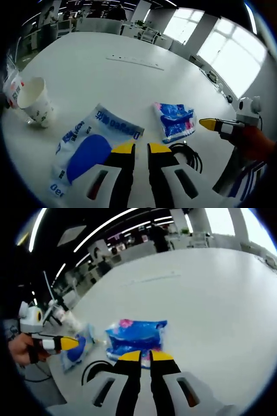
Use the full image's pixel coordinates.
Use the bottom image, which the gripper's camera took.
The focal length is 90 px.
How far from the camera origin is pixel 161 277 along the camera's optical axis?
0.368 m

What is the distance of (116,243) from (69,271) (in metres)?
2.809

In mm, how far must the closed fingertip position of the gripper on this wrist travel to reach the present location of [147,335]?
36

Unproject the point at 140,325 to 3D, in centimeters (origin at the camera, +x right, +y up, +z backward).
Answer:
(-0.4, -3.3, -19.1)

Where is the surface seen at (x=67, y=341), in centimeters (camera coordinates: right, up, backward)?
(-16.9, -7.1, -14.6)

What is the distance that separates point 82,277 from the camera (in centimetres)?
365.8

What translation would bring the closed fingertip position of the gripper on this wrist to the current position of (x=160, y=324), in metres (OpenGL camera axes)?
(0.027, 0.025, -0.058)

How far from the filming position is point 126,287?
42.0 cm

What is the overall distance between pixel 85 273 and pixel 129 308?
15.301ft

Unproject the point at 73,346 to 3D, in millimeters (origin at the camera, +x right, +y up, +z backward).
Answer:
(-160, -85, -155)

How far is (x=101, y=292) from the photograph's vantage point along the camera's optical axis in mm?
525

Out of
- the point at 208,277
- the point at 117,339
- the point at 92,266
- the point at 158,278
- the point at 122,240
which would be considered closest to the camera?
the point at 117,339

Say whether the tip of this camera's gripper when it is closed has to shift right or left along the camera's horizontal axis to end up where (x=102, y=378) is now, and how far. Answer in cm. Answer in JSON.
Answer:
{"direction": "left", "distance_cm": 4.0}

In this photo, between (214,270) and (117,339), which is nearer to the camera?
(117,339)

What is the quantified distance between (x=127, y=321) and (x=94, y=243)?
470.0 centimetres

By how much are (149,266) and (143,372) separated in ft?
1.838

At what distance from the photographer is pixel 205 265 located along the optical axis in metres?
0.329

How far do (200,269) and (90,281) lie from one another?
14.893 feet

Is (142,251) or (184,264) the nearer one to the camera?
(184,264)

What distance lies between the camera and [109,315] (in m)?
0.305

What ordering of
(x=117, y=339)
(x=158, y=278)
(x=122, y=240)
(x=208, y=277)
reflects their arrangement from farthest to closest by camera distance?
(x=122, y=240), (x=158, y=278), (x=208, y=277), (x=117, y=339)

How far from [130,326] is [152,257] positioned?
2.370ft

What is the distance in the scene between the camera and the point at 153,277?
394 mm

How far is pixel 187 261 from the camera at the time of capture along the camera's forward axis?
16.33 inches

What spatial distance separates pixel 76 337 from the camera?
10.63 inches

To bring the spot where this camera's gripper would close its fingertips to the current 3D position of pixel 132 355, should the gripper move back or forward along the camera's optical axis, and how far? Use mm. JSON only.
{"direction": "back", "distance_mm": 42}

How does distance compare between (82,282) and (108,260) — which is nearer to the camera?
(108,260)
